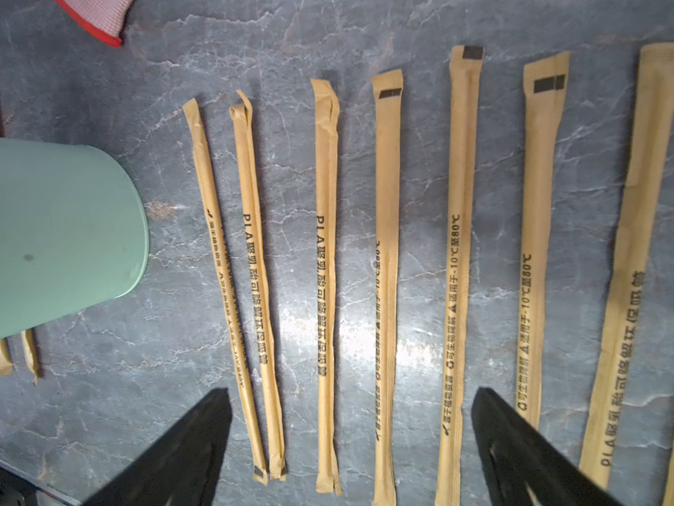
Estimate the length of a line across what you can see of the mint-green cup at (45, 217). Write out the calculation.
True size ≈ 9.6 cm
Endpoints: (45, 143), (45, 321)
Size in the image = 321 − 143 = 178 px
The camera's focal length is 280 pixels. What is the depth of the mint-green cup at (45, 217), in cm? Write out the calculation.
Distance from the camera = focal length × true size / size in the image = 280 × 9.6 / 178 = 15.1 cm
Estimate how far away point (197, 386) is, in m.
0.209
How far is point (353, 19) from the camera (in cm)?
13.4
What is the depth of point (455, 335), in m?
0.143
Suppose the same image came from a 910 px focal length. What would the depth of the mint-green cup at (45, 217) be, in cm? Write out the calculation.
Distance from the camera = focal length × true size / size in the image = 910 × 9.6 / 178 = 49.1 cm
